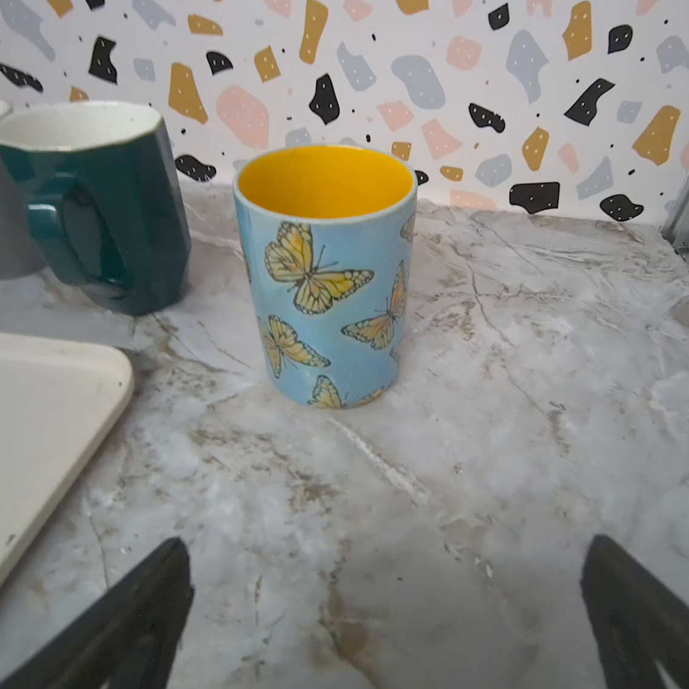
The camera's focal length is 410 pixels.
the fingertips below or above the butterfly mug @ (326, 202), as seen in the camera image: below
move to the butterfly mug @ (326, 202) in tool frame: left 3.7 centimetres, up 4.4 centimetres, forward 17.4 centimetres
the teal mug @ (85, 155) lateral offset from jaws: left 15.8 centimetres
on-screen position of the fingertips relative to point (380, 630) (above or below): above
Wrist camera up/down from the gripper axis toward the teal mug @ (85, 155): up
